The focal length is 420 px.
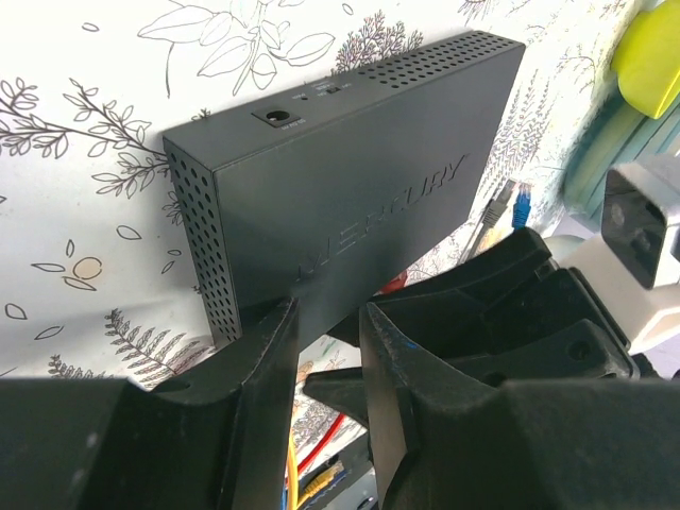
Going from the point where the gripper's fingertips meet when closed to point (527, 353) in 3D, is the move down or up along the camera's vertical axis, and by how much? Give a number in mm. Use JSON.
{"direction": "down", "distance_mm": 20}

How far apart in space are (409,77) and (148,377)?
0.470 feet

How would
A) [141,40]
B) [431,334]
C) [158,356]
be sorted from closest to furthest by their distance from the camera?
[141,40] → [158,356] → [431,334]

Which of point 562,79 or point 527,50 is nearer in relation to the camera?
point 527,50

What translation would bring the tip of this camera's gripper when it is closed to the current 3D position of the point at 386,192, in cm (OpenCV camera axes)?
(2.2, -4.3, 0.9)

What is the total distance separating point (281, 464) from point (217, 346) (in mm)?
77

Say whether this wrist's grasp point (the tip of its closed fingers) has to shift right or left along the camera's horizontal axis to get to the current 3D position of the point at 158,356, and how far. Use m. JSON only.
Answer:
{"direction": "left", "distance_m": 0.062}

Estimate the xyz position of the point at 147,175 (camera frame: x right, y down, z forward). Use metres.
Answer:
(-0.050, -0.022, 0.112)

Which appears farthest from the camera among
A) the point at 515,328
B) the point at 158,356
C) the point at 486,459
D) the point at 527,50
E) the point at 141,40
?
the point at 527,50

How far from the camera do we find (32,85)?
0.273ft

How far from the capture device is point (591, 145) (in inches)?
19.16

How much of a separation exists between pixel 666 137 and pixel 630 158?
0.035 m

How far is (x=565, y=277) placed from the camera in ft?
0.621

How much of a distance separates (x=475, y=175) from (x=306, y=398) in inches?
6.96

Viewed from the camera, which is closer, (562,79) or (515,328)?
(515,328)

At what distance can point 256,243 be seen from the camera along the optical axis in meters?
0.120

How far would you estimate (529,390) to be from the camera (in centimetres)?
3.3

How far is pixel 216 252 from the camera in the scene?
118 millimetres

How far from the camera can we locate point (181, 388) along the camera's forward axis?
0.234 feet

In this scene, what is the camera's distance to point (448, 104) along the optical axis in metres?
0.159

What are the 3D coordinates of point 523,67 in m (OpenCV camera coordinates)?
(0.118, -0.118, 0.254)

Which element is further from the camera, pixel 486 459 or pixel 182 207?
pixel 182 207

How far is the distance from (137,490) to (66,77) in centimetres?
8.7

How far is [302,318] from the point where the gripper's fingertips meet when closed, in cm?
1.6

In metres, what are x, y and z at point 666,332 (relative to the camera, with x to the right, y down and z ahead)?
(0.134, 0.029, 0.164)

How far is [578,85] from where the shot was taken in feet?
1.181

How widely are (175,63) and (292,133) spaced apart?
0.033 meters
